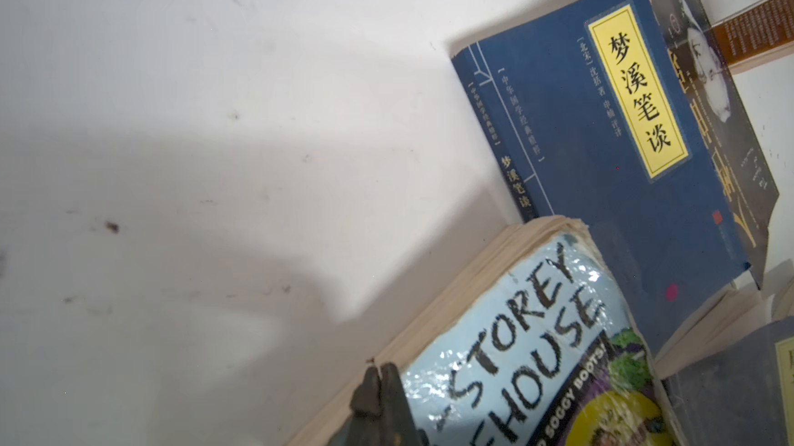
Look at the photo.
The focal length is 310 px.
The up/down offset of the dark blue book at pixel (574, 88) from the tool axis, in the tool frame, is 6.7 cm up.
Aligning the TCP with the dark blue book at pixel (574, 88) requires a shift to the right.
